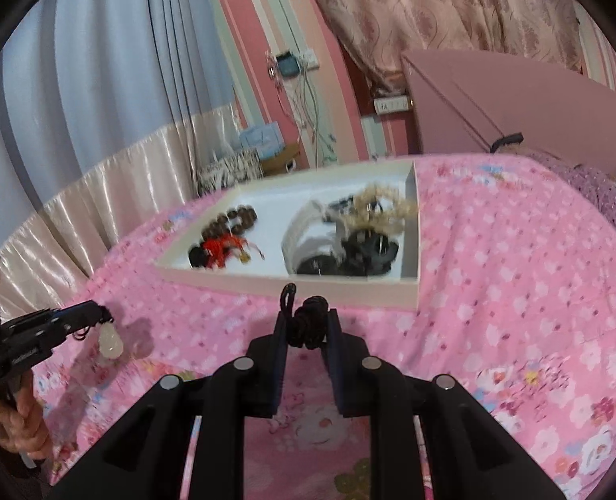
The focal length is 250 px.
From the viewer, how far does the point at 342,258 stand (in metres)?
0.218

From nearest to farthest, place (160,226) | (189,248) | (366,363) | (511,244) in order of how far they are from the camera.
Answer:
(366,363) → (511,244) → (189,248) → (160,226)

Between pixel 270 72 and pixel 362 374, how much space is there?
116.9 cm

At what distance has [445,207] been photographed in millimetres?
253

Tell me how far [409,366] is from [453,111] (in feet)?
3.133

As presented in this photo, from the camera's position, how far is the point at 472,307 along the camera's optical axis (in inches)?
6.04

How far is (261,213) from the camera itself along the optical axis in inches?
15.46

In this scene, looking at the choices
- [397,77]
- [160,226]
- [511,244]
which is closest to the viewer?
[511,244]

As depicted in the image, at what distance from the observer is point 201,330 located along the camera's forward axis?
221 millimetres

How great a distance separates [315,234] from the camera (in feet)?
0.982

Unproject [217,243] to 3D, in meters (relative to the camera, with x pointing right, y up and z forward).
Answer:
(-0.118, 0.009, 0.306)

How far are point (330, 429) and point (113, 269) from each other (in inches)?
19.87

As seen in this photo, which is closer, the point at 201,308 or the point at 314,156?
the point at 201,308

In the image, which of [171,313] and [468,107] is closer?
[171,313]

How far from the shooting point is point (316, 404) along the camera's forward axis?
13.7 cm

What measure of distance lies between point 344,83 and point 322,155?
356mm

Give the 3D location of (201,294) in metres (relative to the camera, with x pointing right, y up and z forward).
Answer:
(-0.126, -0.053, 0.269)

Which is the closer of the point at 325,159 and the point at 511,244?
the point at 511,244

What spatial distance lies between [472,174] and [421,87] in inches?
26.33

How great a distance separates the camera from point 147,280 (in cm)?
33.8

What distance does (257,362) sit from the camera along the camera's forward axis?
0.081m

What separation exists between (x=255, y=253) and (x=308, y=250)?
0.232 feet

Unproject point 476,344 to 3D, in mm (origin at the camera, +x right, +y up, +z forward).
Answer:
(116, -64, 130)
